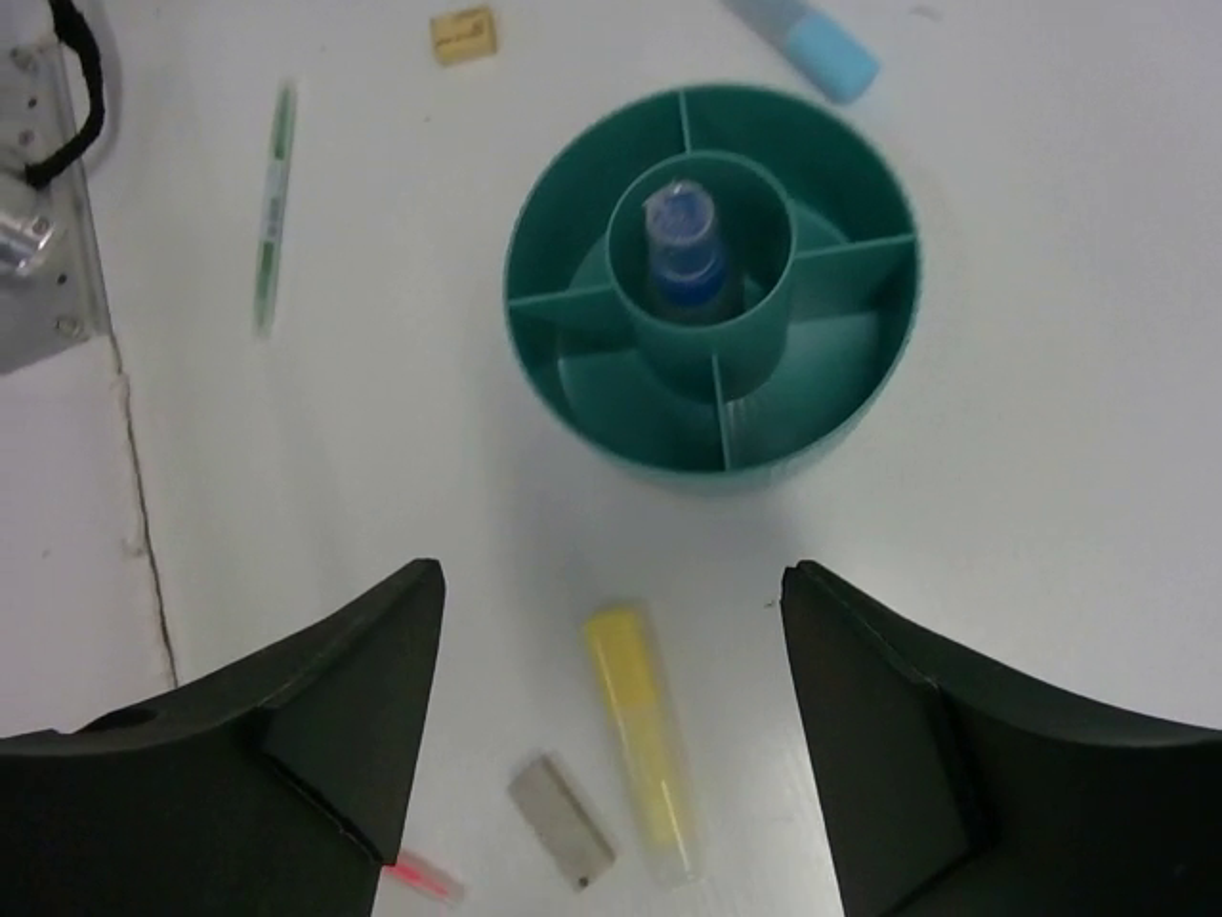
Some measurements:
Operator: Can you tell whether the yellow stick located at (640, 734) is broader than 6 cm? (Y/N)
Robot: N
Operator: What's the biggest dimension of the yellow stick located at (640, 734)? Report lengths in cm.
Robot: around 12.1 cm
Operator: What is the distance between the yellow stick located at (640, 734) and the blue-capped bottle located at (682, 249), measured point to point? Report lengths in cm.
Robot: around 21.3 cm
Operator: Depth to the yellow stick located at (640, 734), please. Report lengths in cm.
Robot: around 32.6 cm
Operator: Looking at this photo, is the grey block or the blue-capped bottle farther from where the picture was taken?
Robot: the grey block
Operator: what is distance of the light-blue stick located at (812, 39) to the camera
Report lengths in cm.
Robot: around 35.8 cm
